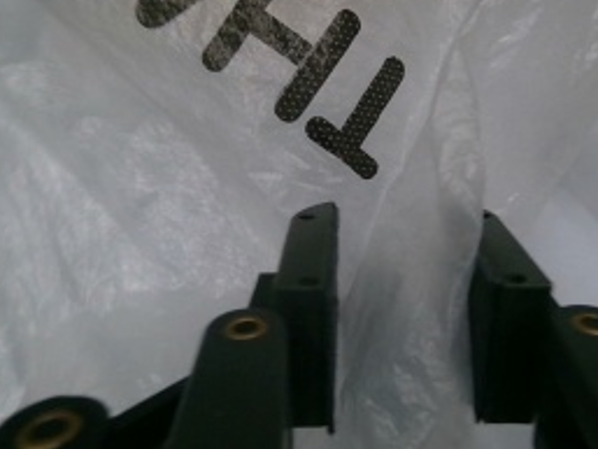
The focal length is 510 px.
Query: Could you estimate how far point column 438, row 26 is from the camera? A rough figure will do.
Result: 0.15 meters
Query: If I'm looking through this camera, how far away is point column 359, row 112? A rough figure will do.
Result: 0.13 meters
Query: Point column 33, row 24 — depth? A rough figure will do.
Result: 0.17 meters
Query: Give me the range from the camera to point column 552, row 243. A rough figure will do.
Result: 0.12 meters
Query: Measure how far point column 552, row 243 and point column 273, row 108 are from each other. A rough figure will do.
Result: 0.08 meters
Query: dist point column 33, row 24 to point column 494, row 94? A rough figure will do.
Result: 0.15 meters
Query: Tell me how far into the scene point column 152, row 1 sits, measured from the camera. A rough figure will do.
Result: 0.16 meters
